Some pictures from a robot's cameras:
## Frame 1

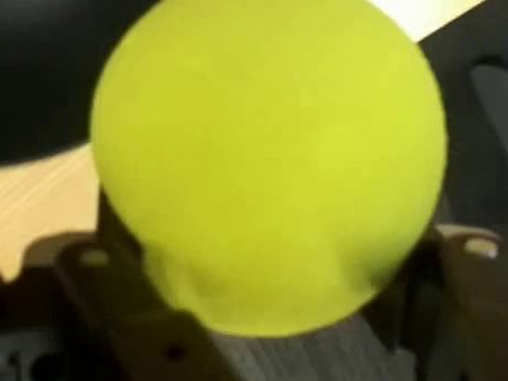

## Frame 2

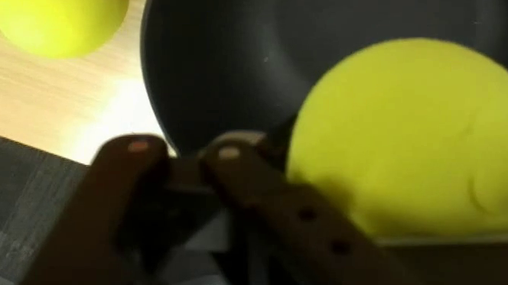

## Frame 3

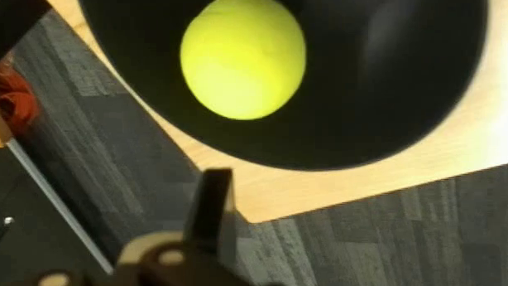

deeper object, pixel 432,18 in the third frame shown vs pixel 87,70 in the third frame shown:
pixel 87,70 in the third frame shown
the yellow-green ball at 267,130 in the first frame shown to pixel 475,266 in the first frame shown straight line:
3.6 cm
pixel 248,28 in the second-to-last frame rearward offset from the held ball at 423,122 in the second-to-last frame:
15.7 cm
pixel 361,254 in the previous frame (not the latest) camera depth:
8.0 cm
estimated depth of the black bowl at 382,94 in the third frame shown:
28.7 cm
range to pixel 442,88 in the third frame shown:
24.8 cm
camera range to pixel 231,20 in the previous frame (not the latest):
25.8 cm
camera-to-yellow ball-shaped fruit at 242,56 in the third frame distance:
27.2 cm
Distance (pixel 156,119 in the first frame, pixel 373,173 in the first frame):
3.5 cm
